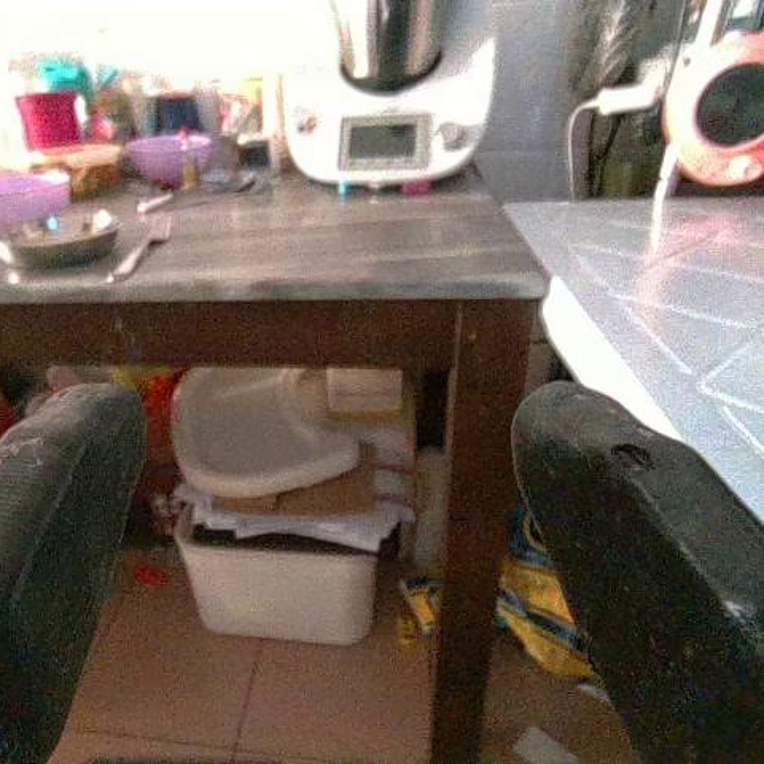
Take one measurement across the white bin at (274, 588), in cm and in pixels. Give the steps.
Real size ≈ 30.9 cm
Opposite edges: (186, 568), (371, 610)
Size in pixels = √((371 − 186)² + (610 − 568)²) = 190 px
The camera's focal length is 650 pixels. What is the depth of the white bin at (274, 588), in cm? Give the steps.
Depth = focal length × real size ÷ size in pixels = 650 × 30.9 ÷ 190 = 105.7 cm
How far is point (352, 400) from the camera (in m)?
1.181
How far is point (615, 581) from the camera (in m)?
0.074
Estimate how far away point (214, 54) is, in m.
1.134
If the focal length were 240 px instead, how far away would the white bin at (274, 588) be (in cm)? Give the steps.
Depth = focal length × real size ÷ size in pixels = 240 × 30.9 ÷ 190 = 39.0 cm
